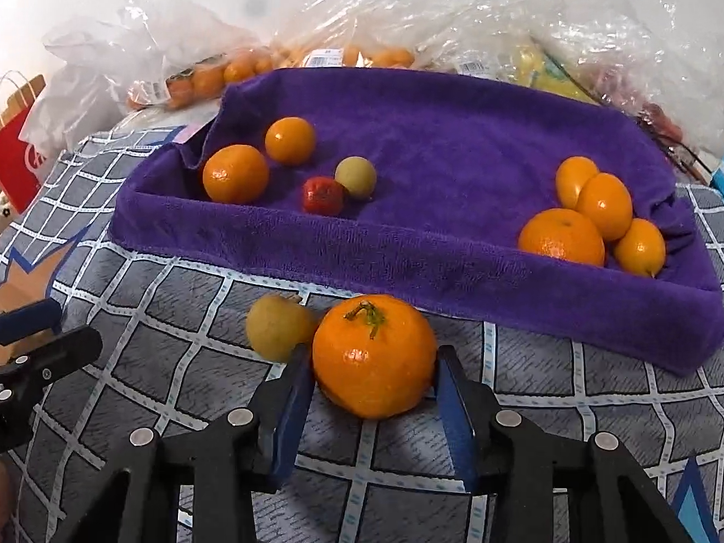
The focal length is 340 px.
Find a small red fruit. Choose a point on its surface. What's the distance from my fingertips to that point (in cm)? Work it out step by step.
Where the fingertips would meet: pixel (377, 361), depth ≈ 12.9 cm
Small red fruit: pixel (323, 194), depth ≈ 16.8 cm
Forward = object depth - fingertip depth = 16.8 - 12.9 = 3.9 cm
Right of the fingertips ≈ -2.7 cm
Down from the fingertips ≈ -7.3 cm
Straight-line distance = √(forward² + right² + down²) = √(3.9² + (-2.7)² + (-7.3)²) = 8.7 cm
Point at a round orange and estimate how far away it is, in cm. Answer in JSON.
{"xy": [235, 172], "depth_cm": 17.5}
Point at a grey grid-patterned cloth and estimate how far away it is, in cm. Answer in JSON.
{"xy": [372, 492], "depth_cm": 9.8}
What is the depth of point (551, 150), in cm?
22.7
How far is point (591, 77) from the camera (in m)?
0.235
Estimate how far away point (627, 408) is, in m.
0.106
